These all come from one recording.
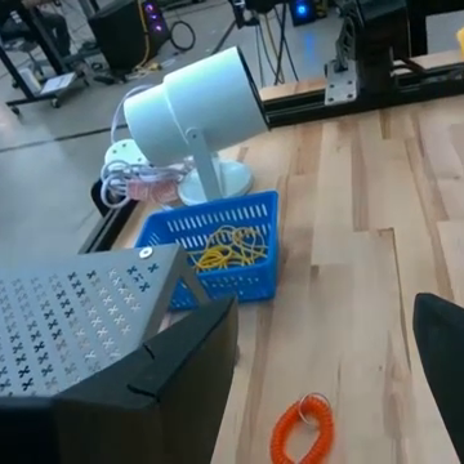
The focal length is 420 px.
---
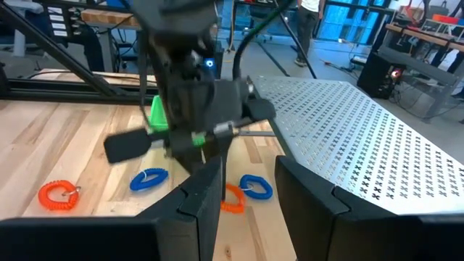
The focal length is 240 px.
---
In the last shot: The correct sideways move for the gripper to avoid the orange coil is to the right.
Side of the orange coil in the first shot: right.
